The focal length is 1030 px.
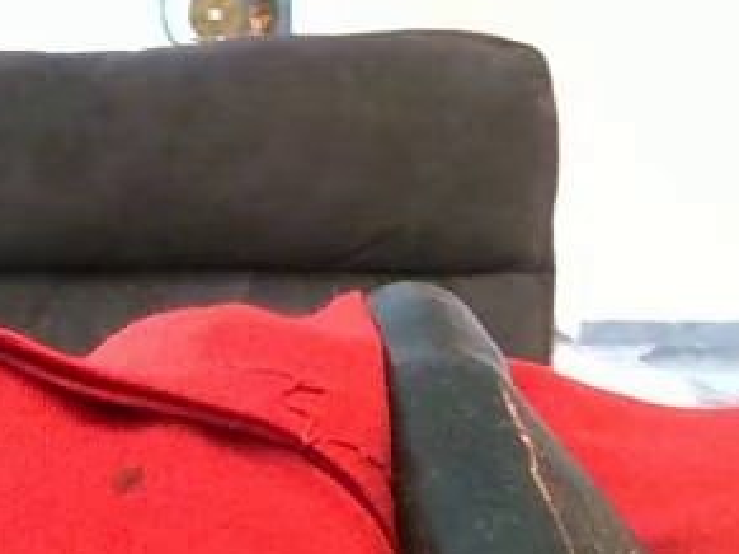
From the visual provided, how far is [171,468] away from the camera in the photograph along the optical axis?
5.9 centimetres

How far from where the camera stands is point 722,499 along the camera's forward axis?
0.085 metres

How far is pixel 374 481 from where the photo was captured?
0.063 meters

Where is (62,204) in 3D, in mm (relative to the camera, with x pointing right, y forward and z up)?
(-272, 893, 65)

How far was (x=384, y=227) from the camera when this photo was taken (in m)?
0.918

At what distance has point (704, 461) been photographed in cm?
9.0

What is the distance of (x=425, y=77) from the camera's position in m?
0.926

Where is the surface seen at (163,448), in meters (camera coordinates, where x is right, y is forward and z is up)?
(-0.012, 0.060, -0.010)

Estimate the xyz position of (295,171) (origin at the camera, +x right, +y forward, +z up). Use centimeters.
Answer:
(-6.6, 90.3, 9.0)

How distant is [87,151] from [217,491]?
875 mm

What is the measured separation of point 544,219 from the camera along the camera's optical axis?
3.170ft

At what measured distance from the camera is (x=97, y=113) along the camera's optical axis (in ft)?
2.936

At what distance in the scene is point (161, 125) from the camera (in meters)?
0.894
